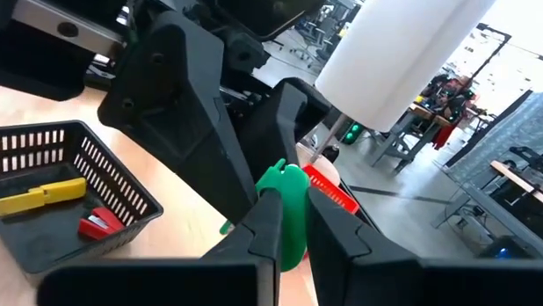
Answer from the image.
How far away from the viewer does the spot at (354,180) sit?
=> 114.1 inches.
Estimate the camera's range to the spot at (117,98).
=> 4.9 inches.
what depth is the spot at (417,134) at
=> 152.4 inches.
